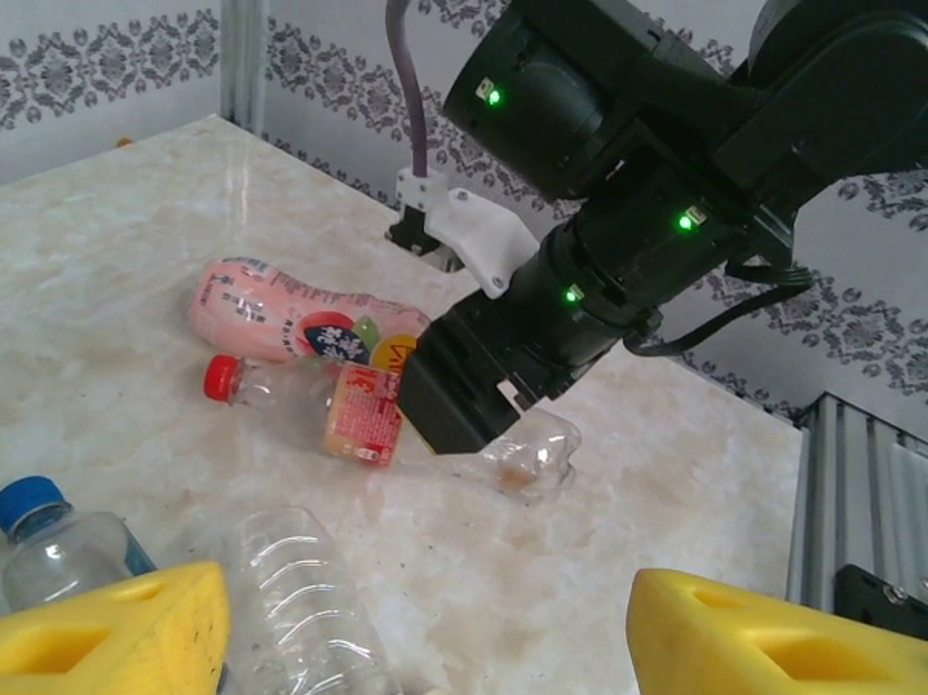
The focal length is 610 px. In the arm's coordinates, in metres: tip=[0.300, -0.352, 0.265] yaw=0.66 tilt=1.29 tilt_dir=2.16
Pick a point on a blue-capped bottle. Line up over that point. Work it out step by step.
Blue-capped bottle: pixel (56, 540)
Where the gripper would land: below the image
Offset right in the image ≈ -0.134 m
Offset up in the image ≈ 0.113 m
Image right, in the arm's axes = (cos(yaw), sin(yaw)) = (cos(0.66), sin(0.66)) = (0.790, 0.613)
Image up, in the arm's axes = (-sin(yaw), cos(yaw)) = (-0.613, 0.790)
Move = offset right · image right + offset up · image up = -0.134 · (0.790, 0.613) + 0.113 · (-0.613, 0.790) = (-0.175, 0.007) m
Goal = tip + move = (0.300, -0.352) + (-0.175, 0.007) = (0.125, -0.345) m
Distance to move = √((-0.175)² + 0.007²) = 0.175 m
Lined up already (within 0.02 m)? 0.175 ≥ 0.02, so no
